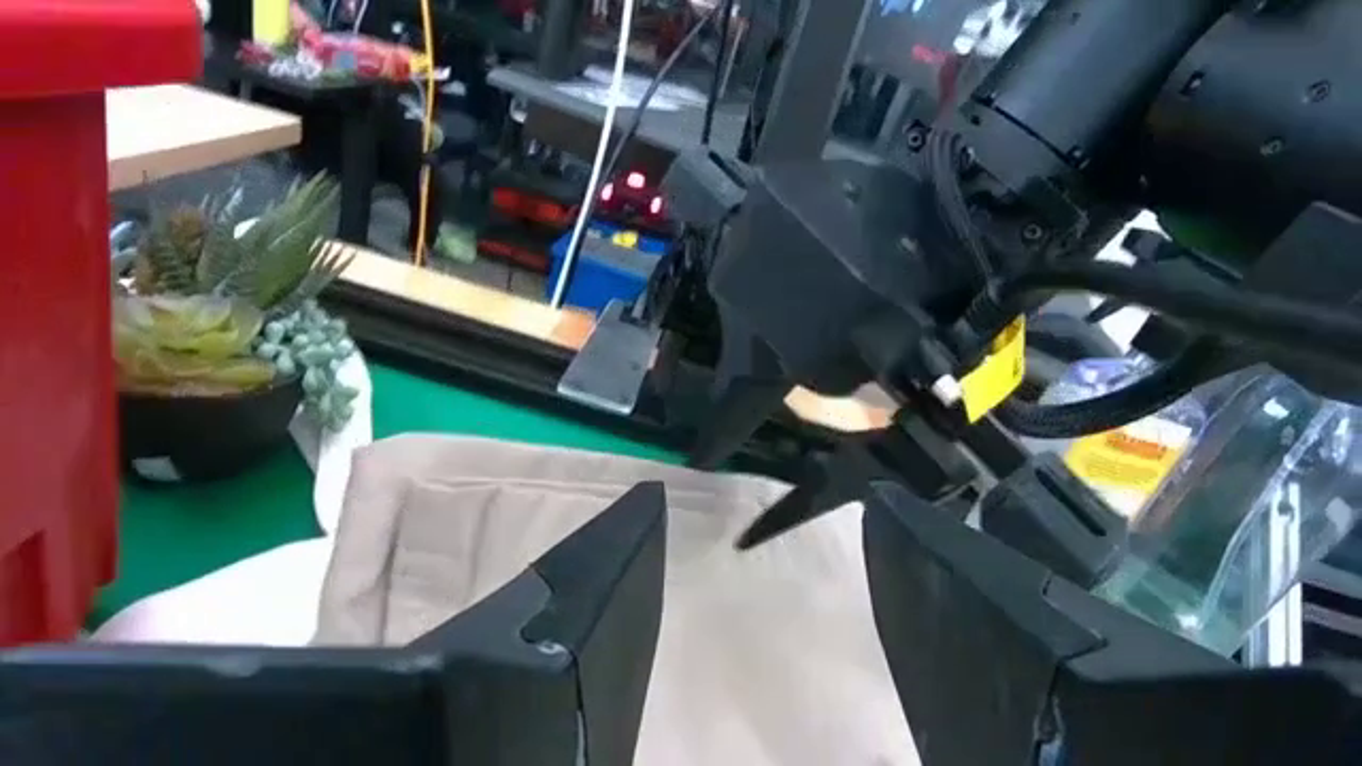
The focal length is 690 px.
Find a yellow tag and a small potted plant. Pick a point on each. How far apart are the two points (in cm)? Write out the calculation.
Yellow tag: at (990, 384), depth ≈ 18.9 cm
Small potted plant: at (235, 352), depth ≈ 29.8 cm
Gap across the image ≈ 28.1 cm
Depth gap = 29.8 - 18.9 = 10.9 cm
Straight-line distance = sqrt(gap across the image^2 + depth gap^2) = sqrt(28.1^2 + 10.9^2) = 30.1 cm
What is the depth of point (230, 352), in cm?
29.5
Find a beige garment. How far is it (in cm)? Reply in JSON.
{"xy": [773, 684], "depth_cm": 24.1}
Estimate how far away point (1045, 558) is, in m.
0.173
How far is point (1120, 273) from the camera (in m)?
0.149
